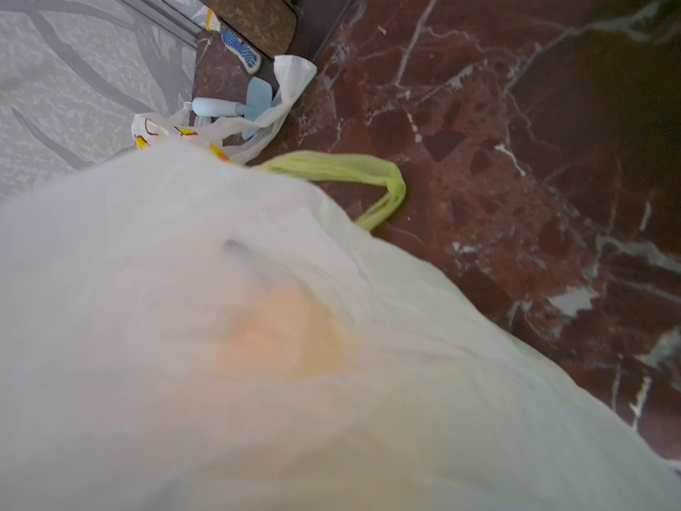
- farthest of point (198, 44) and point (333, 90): point (198, 44)
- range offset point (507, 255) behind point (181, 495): 14.5 centimeters
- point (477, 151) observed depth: 21.8 centimeters
